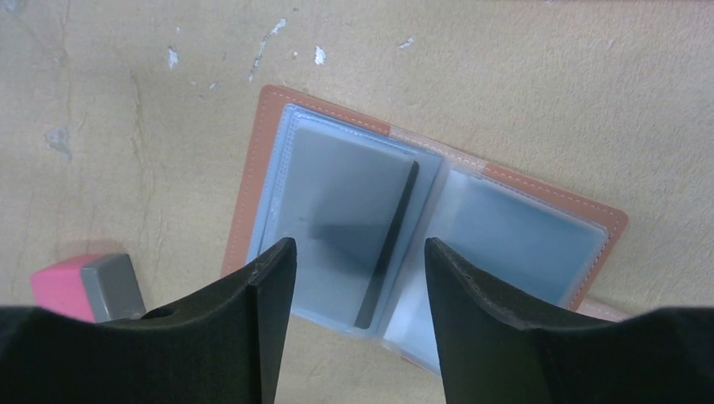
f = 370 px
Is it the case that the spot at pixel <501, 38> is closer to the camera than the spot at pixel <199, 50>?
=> yes
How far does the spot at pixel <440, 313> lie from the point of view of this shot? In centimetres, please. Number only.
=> 12.1
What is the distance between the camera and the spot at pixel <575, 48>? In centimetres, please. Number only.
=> 13.6
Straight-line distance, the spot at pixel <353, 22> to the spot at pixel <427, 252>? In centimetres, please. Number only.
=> 9.9
